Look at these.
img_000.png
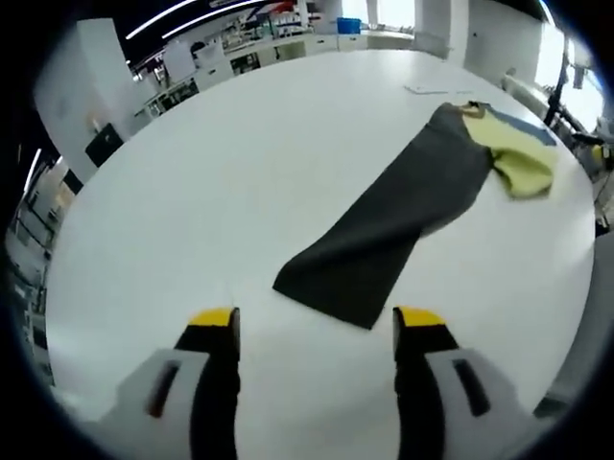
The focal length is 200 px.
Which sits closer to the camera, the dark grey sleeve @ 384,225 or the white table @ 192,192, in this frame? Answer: dark grey sleeve
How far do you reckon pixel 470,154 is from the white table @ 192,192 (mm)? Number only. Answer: 417
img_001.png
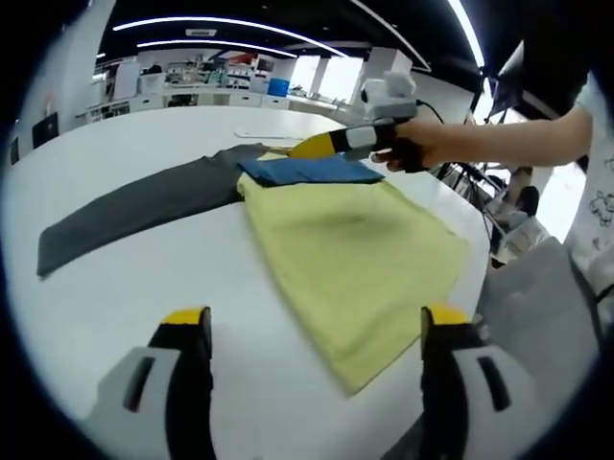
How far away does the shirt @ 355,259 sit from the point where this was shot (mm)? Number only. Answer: 218
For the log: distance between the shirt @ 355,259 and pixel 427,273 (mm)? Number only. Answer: 105
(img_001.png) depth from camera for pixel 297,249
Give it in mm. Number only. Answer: 206
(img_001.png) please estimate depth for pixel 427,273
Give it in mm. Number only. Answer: 229
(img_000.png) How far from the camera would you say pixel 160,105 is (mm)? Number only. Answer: 1521
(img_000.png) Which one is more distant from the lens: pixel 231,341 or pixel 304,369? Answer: pixel 304,369
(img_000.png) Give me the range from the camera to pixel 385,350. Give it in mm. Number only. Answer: 133
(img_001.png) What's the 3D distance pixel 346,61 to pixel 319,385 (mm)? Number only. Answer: 6626
